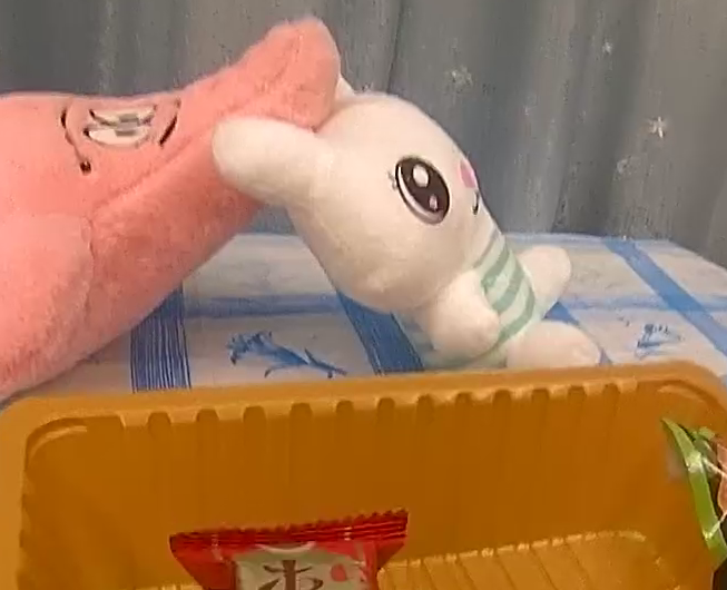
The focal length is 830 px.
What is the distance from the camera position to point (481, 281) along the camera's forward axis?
0.360m

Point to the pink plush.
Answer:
(48, 261)

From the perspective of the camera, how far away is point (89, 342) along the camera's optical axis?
12.91 inches

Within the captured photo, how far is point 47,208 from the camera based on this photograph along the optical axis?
0.315m

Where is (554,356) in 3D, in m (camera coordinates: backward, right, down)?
(-0.351, 0.083, 0.025)

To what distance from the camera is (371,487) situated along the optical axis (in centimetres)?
27.3

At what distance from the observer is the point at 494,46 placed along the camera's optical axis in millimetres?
576

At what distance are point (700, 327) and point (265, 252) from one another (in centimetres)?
28.6

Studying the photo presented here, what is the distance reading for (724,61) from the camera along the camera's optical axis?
2.171 ft

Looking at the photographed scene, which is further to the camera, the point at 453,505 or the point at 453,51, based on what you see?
the point at 453,51

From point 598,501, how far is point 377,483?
0.093 meters

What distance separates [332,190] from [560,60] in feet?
1.023

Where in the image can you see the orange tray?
[337,416]

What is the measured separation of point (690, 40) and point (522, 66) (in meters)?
0.190

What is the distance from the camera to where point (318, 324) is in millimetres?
452

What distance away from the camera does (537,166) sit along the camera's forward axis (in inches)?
23.65

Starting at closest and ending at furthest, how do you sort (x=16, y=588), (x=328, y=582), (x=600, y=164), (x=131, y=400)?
(x=328, y=582)
(x=16, y=588)
(x=131, y=400)
(x=600, y=164)

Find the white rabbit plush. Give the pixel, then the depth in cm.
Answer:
(415, 227), 32.7 cm

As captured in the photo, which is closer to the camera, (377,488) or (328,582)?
(328,582)

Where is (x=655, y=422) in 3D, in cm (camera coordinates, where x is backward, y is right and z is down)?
(-30.0, 11.1, 4.6)
